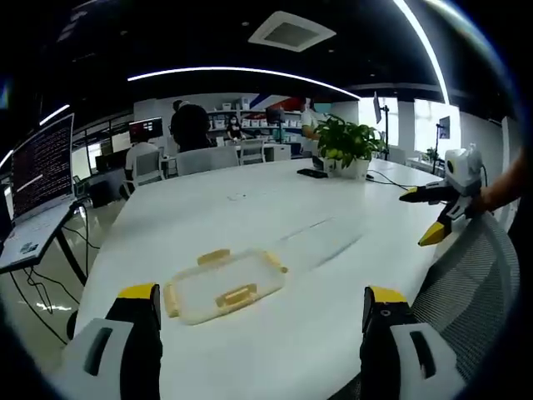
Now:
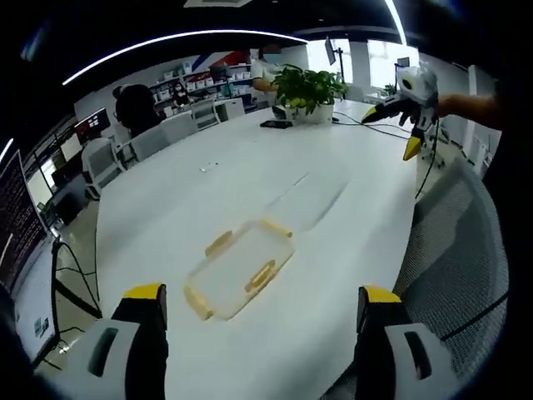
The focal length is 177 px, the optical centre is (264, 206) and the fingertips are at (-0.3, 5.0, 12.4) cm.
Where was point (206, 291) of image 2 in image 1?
[184, 295]
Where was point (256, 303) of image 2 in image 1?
[227, 320]
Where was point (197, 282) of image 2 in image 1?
[181, 286]
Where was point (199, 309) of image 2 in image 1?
[168, 305]
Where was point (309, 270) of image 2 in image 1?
[291, 307]
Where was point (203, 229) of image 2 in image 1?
[207, 244]
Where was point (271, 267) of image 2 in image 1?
[250, 290]
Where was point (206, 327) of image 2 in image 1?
[170, 325]
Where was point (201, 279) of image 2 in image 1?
[185, 284]
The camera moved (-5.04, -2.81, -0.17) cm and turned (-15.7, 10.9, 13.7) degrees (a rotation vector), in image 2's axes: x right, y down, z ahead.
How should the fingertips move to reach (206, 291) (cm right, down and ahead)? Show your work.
In image 1: (184, 295)
Lens distortion: large, but it has little effect on this depth
Corrected for the turn = (184, 295) rotated by (15.7, -10.9, -13.7) degrees = (170, 265)
Disparity in x = 170 - 206 = -36 px
Pixels from centre = 170 - 264 = -94 px
Depth = (focal length * move right - pixels from centre * move ahead) / disparity = (177 * (-5.04) - (-94) * (-0.17)) / (-36) = (-892.08 - 15.98) / (-36) = -908.06 / (-36) = 25.2 cm
Right of the camera ~ -9.4 cm
Down from the camera ~ 13.9 cm
From the fingertips = (right, down, depth) - fingertips = (-9.4, 13.9, 25.2) - (-0.3, 5.0, 12.4) = (-9.1, 8.9, 12.8) cm
Between the fingers? no
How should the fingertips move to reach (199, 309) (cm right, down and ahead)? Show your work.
In image 1: (168, 305)
Lens distortion: large, but it has little effect on this depth
Corrected for the turn = (168, 305) rotated by (15.7, -10.9, -13.7) degrees = (157, 278)
Disparity in x = 157 - 199 = -42 px
Pixels from centre = 157 - 264 = -107 px
Depth = (focal length * move right - pixels from centre * move ahead) / disparity = (177 * (-5.04) - (-107) * (-0.17)) / (-42) = (-892.08 - 18.19) / (-42) = -910.27 / (-42) = 21.7 cm
Right of the camera ~ -9.6 cm
Down from the camera ~ 15.3 cm
From the fingertips = (right, down, depth) - fingertips = (-9.6, 15.3, 21.7) - (-0.3, 5.0, 12.4) = (-9.3, 10.3, 9.3) cm
Between the fingers? no
